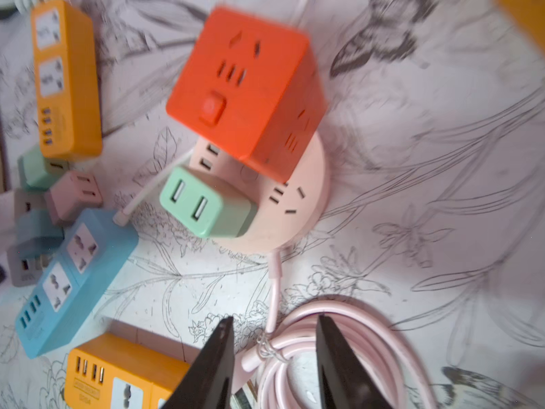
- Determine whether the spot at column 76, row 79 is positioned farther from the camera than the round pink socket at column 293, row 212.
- yes
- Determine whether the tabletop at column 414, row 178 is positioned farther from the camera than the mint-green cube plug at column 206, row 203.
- yes
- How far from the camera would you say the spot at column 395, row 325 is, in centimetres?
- about 15.5 cm
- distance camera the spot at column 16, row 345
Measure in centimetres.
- about 30.1 cm
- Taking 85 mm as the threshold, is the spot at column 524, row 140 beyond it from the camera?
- yes
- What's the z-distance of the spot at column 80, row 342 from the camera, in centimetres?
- about 26.0 cm
